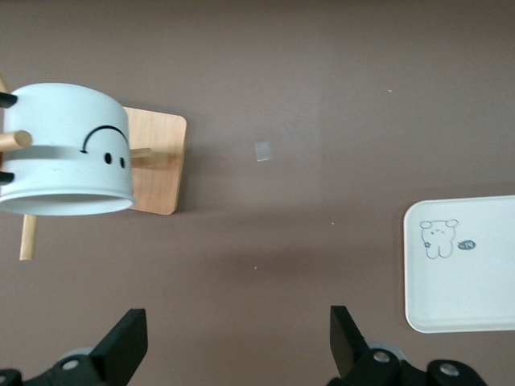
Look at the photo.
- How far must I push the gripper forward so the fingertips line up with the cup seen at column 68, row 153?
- 6.1 cm.
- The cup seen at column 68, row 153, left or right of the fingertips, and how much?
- Left 12.4 cm.
